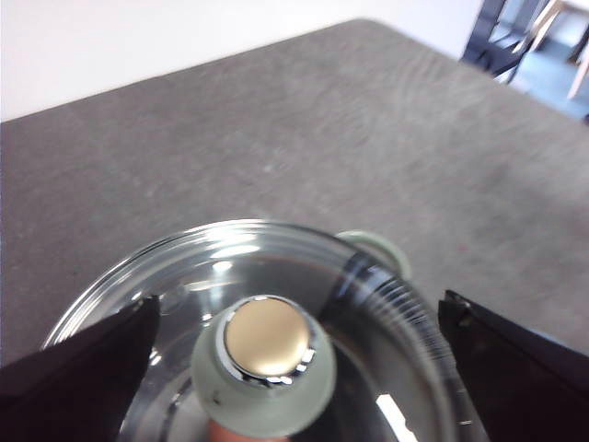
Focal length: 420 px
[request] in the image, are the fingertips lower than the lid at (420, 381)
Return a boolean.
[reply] false
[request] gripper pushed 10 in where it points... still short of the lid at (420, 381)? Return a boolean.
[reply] false
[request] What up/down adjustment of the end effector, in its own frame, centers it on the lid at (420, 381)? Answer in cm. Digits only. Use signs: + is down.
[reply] 13
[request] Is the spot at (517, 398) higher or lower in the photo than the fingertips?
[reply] lower
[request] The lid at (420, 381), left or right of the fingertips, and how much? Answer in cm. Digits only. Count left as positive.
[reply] -8
